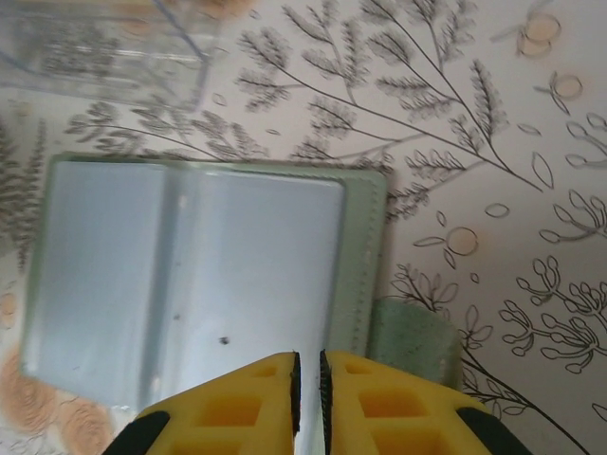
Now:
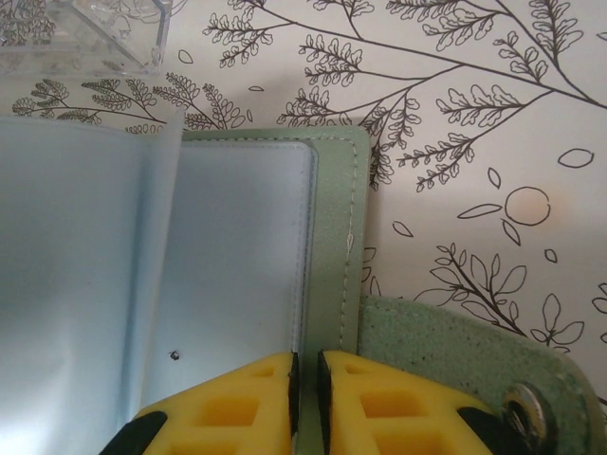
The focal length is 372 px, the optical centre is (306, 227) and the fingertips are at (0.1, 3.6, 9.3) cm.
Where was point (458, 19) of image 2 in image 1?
[425, 100]
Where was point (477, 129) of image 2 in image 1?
[432, 182]
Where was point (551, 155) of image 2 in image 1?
[481, 207]
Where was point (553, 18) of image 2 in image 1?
[489, 109]
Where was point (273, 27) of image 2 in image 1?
[290, 86]
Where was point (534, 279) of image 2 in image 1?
[462, 293]
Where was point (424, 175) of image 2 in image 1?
[391, 211]
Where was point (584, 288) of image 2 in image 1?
[494, 302]
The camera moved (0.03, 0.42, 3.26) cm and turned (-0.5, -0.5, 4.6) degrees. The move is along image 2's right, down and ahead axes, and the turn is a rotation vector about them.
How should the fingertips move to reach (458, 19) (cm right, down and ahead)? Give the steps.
In image 1: (425, 100)
Lens distortion: small
With the camera's turn undone = (425, 100) rotated by (0.5, 0.5, -4.6) degrees = (418, 87)
Parallax in y = 87 - 19 = 68 px
Pixels from centre = 87 - 227 = -140 px
Depth = (focal length × move down - pixels from centre × move ahead) / parallax = (372 × 0.42 - (-140) × 3.26) / 68 = (156.24 - (-456.4)) / 68 = 612.64 / 68 = 9.0 cm
Right of the camera = (x - centre x) × depth / focal length = (458 - 306) × 9.0 / 372 = 3.7 cm
Down from the camera = (y - centre y) × depth / focal length = (19 - 227) × 9.0 / 372 = -5.0 cm
From the fingertips = (right, down, depth) - fingertips = (3.7, -5.0, 9.0) - (0.1, 3.6, 9.3) = (3.6, -8.6, -0.3) cm
If I closed now, would that point be between the fingertips? no
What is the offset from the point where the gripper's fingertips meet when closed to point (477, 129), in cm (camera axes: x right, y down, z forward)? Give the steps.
In image 1: (432, 182)
Lens distortion: small
With the camera's turn undone = (432, 182) rotated by (0.5, 0.5, -4.6) degrees = (432, 168)
Parallax in x = 432 - 477 = -45 px
Pixels from centre = 432 - 306 = 126 px
Depth = (focal length × move right - pixels from centre × move ahead) / parallax = (372 × 0.03 - 126 × 3.26) / (-45) = (11.16 - 410.76) / (-45) = -399.6 / (-45) = 8.9 cm
Right of the camera = (x - centre x) × depth / focal length = (477 - 306) × 8.9 / 372 = 4.1 cm
Down from the camera = (y - centre y) × depth / focal length = (129 - 227) × 8.9 / 372 = -2.3 cm
From the fingertips = (right, down, depth) - fingertips = (4.1, -2.3, 8.9) - (0.1, 3.6, 9.3) = (4.0, -5.9, -0.4) cm
If I closed now, would that point be between the fingertips? no
